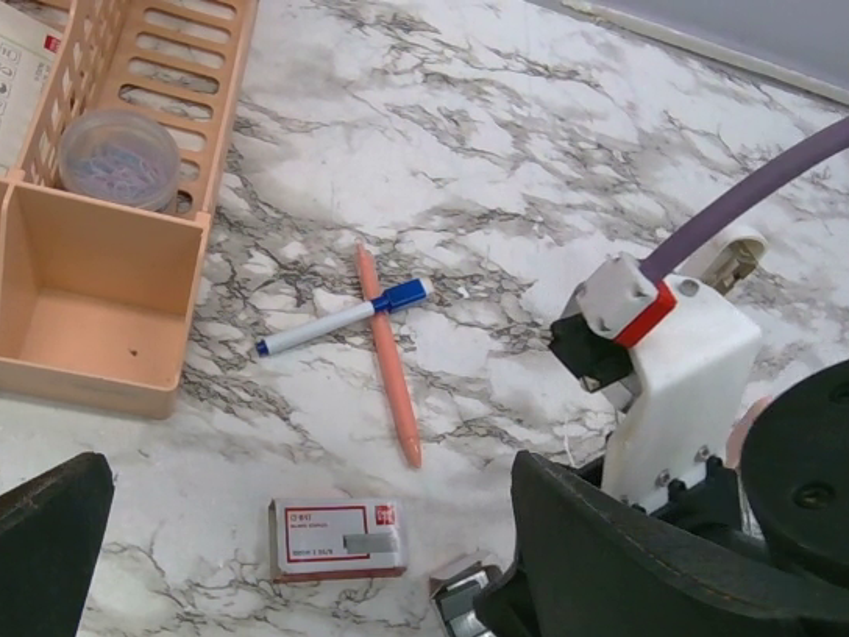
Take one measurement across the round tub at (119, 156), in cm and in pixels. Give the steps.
Real size: about 5.9 cm
Opposite edges: (61, 143), (180, 170)
Apparent size = sqrt((180 - 61)^2 + (170 - 143)^2) = 122 px
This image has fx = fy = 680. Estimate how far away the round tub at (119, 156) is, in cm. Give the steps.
Distance = focal length * real size / apparent size = 680 * 5.9 / 122 = 32.9 cm
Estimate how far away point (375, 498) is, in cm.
36.8
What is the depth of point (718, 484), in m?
0.225
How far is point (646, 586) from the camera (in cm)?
8.5
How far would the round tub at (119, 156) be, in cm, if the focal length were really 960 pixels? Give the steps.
Distance = focal length * real size / apparent size = 960 * 5.9 / 122 = 46.4 cm
